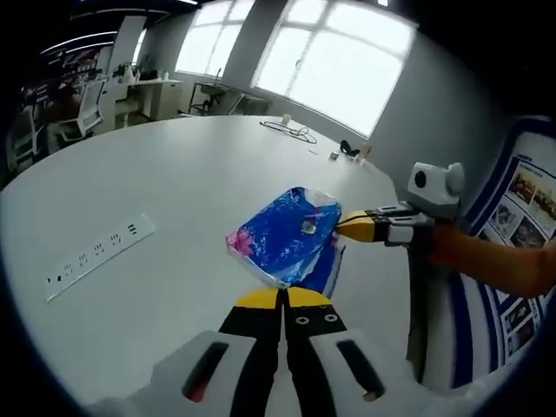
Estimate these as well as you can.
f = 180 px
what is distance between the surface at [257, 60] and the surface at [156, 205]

It's about 263.2 cm.

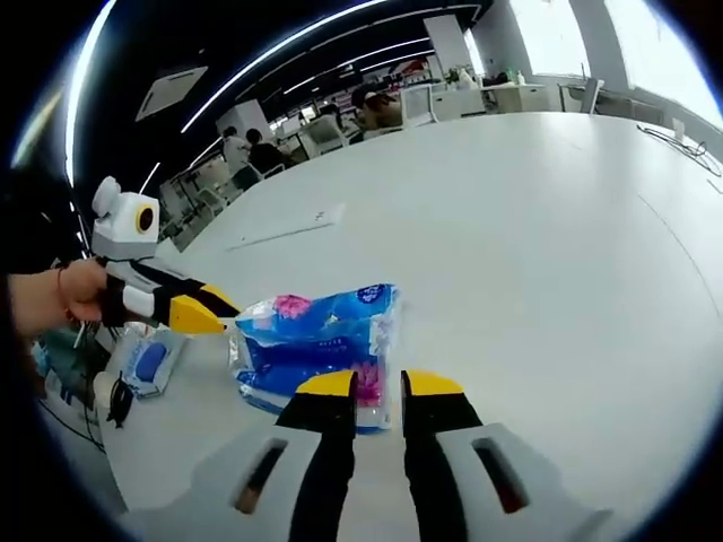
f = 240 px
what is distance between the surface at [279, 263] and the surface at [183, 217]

It's about 560.7 cm.

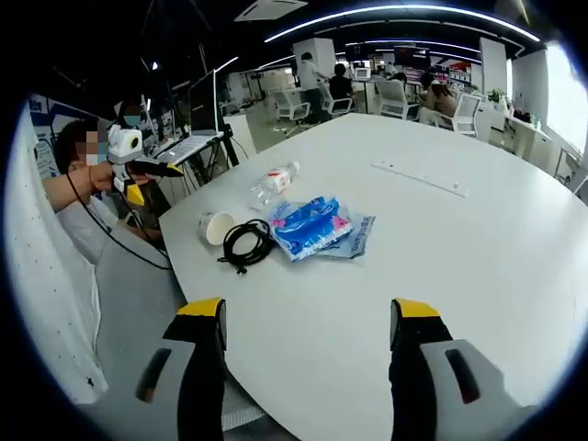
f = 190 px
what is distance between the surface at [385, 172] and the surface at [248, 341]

It's about 50.1 cm.

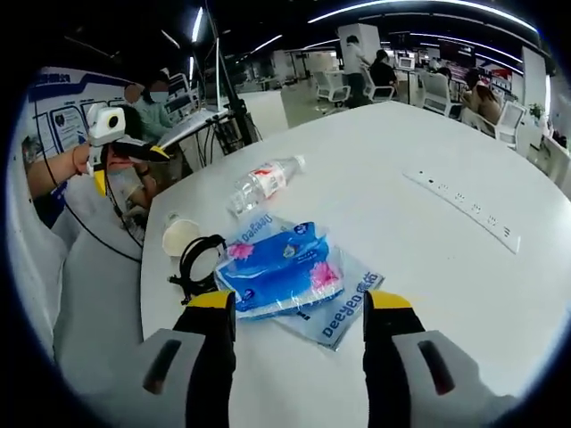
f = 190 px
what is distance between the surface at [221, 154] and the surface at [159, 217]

It's about 143.1 cm.

